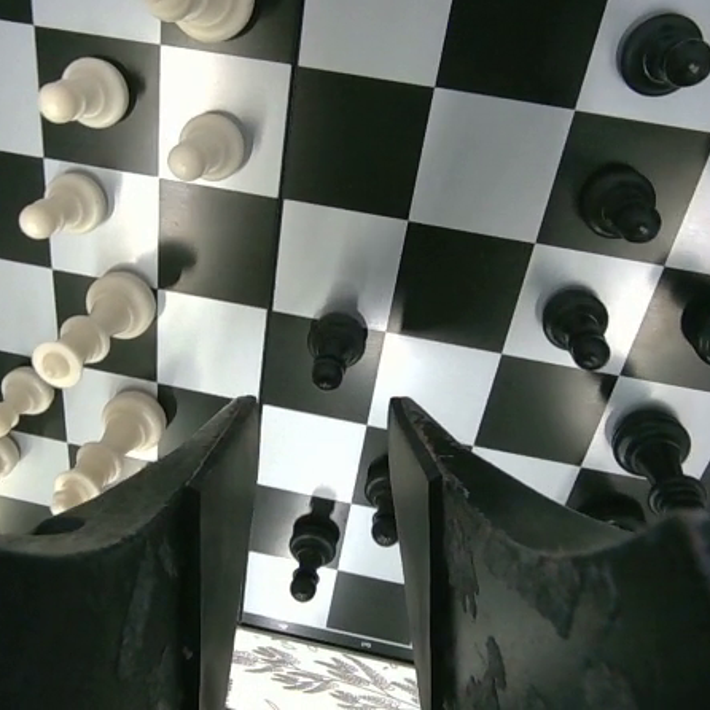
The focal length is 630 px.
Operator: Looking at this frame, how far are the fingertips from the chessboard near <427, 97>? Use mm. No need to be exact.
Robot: Estimated at 78 mm.
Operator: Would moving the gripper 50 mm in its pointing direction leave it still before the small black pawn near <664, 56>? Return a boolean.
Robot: False
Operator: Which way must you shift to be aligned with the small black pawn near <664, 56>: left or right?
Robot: My answer: right.
